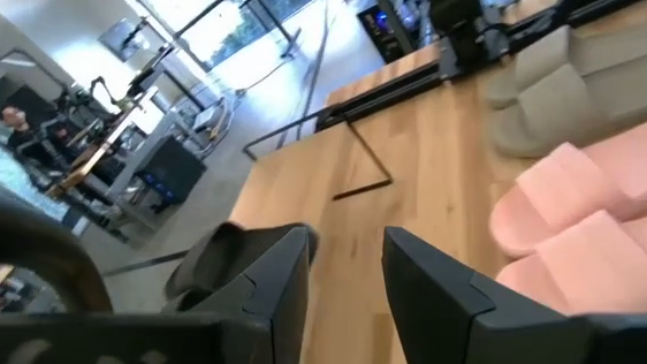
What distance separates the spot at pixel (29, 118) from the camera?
347.8 centimetres
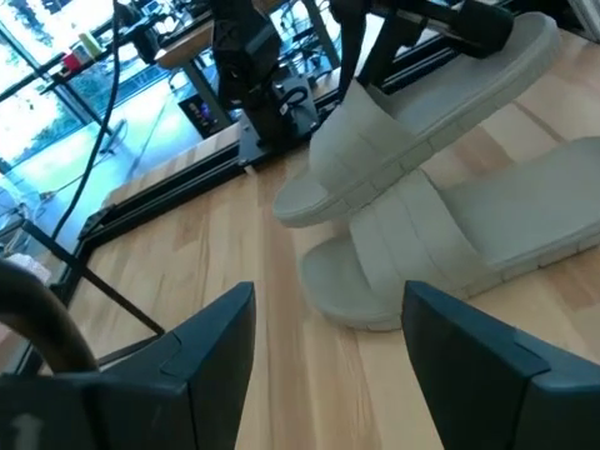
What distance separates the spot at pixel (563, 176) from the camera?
30.6 centimetres
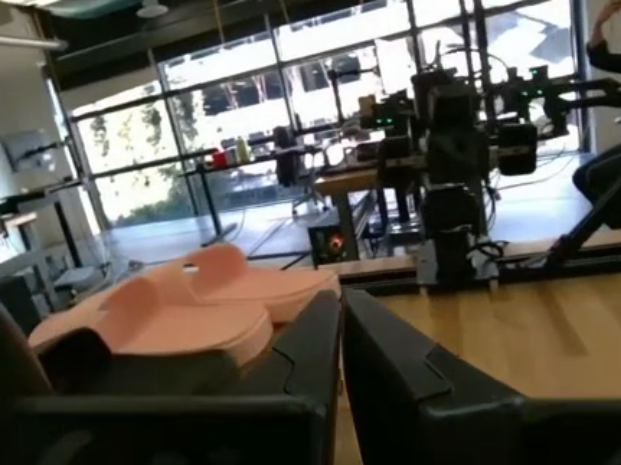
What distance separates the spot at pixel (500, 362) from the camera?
55.6 centimetres
